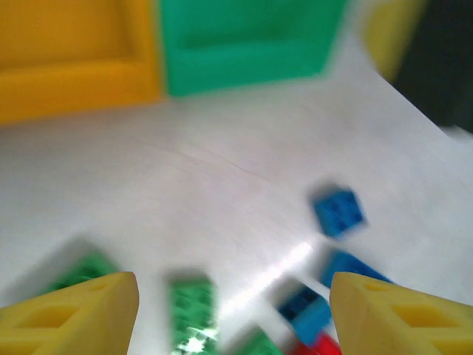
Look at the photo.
Question: The blue lego at (338, 212) should sit in the middle of the final image. Trimming is not allowed, only adding canvas: which side, left or right?
a. right b. left
Answer: a

Question: Does a rightward nudge carry the blue brick at (344, 262) toward the centre or away from the centre of the image?
a. toward the centre b. away from the centre
Answer: b

